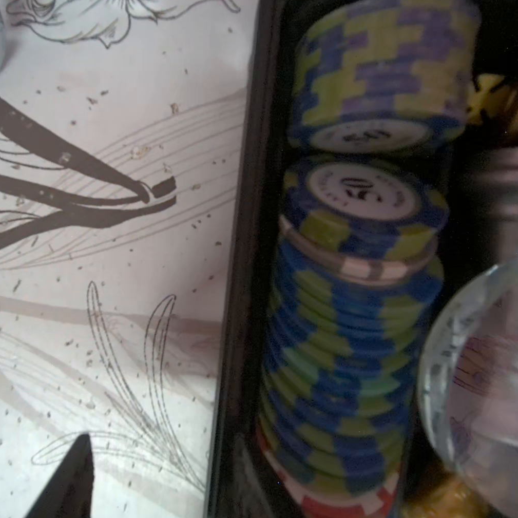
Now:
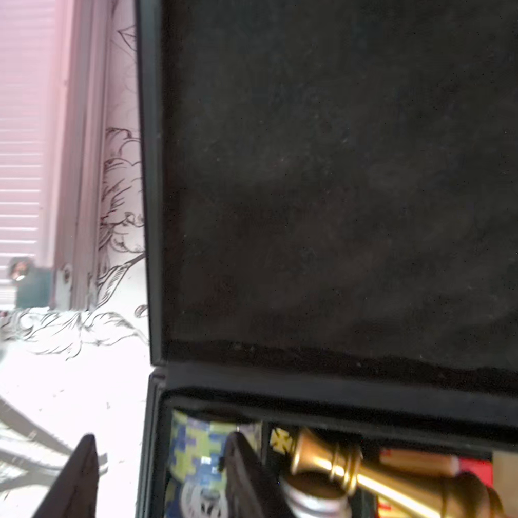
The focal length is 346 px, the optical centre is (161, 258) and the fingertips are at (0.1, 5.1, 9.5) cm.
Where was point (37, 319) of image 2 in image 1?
out of view
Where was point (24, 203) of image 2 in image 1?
out of view
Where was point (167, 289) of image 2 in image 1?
out of view
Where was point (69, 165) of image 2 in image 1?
out of view
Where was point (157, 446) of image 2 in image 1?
[276, 99]
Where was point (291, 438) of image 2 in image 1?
[509, 85]
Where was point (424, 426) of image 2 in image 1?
out of view
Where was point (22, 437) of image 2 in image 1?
[49, 163]
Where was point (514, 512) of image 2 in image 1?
out of view
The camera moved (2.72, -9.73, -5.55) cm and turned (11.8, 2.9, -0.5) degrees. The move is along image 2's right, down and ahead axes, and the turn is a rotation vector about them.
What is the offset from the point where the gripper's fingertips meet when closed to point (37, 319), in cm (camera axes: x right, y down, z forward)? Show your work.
In image 1: out of view, so can't triangulate
Estimated depth ≈ 19.7 cm
Right of the camera ≈ -7.1 cm
Down from the camera ≈ 3.2 cm
From the fingertips = (right, down, depth) - fingertips = (-7.1, 3.2, 19.7) - (0.1, 5.1, 9.5) = (-7.2, -1.9, 10.2) cm
Is that point where the fingertips would close? no
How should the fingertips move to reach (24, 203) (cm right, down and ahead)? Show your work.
In image 1: out of view, so can't triangulate
Estimated depth ≈ 14.1 cm
Right of the camera = (x - centre x) * depth / focal length = (24 - 161) * 14.1 / 346 = -5.6 cm
Down from the camera = (y - centre y) * depth / focal length = (203 - 258) * 14.1 / 346 = -2.2 cm
From the fingertips = (right, down, depth) - fingertips = (-5.6, -2.2, 14.1) - (0.1, 5.1, 9.5) = (-5.7, -7.3, 4.6) cm
Is that point where the fingertips would close? no
